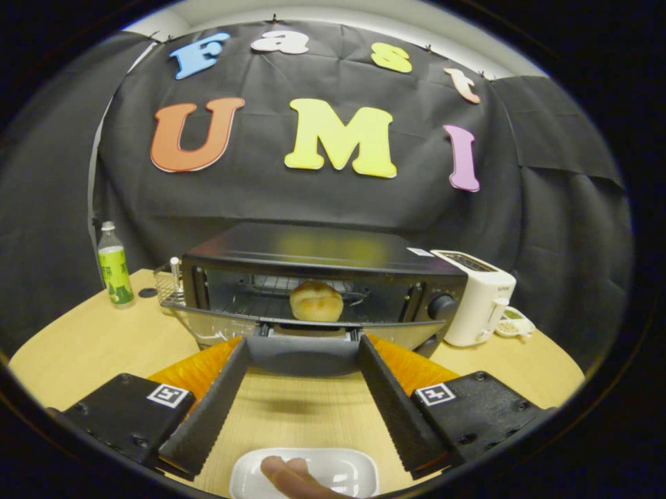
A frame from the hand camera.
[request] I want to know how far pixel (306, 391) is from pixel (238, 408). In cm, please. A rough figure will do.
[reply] ~9 cm
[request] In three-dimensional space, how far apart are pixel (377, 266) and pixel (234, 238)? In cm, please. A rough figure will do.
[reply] ~18 cm
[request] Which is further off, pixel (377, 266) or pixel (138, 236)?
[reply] Pixel (138, 236) is the farther one.
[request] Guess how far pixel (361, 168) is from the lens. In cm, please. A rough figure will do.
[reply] About 62 cm.
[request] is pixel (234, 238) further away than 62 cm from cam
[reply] No.
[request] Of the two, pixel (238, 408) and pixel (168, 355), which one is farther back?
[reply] Probably pixel (168, 355).
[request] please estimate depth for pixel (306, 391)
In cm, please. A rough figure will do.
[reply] Looks like 23 cm.
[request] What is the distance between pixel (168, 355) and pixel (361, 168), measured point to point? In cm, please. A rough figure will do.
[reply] That's roughly 68 cm.
